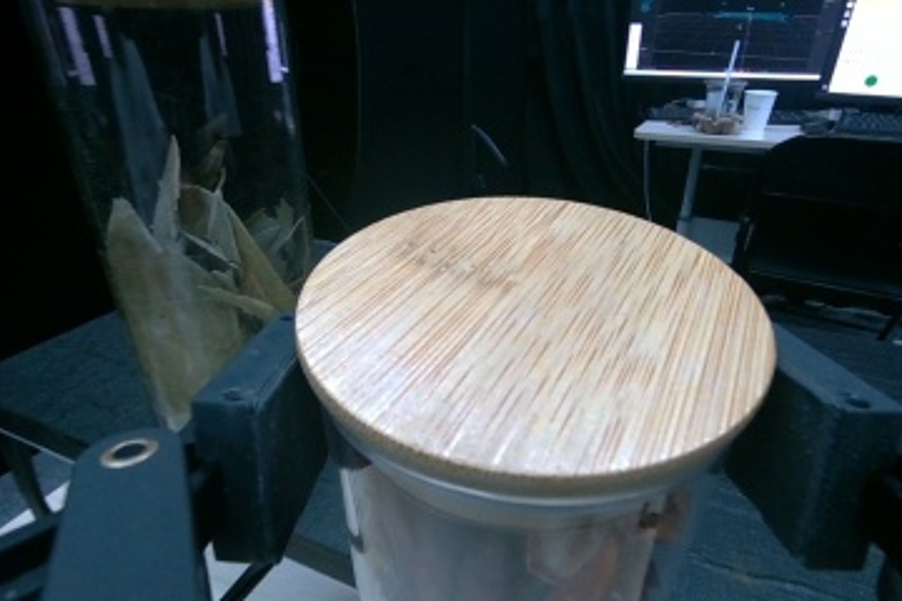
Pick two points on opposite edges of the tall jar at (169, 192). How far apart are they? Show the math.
Physical size ~ 6.1 cm
Opposite edges: (92, 216), (300, 152)
Apparent size = sqrt((300 - 92)**2 + (216 - 152)**2) = 218 px
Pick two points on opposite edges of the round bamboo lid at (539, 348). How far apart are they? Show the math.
Physical size ~ 5.3 cm
Opposite edges: (299, 348), (772, 348)
Apparent size = 772 - 299 = 473 px
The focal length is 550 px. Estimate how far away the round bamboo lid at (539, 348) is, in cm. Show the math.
Distance = focal length * physical size / apparent size = 550 * 5.3 / 473 = 6.2 cm
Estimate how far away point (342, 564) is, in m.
0.15
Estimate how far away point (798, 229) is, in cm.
158.5
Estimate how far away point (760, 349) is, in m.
0.06
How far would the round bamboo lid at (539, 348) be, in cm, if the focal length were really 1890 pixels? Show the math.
Distance = focal length * physical size / apparent size = 1890 * 5.3 / 473 = 21.2 cm
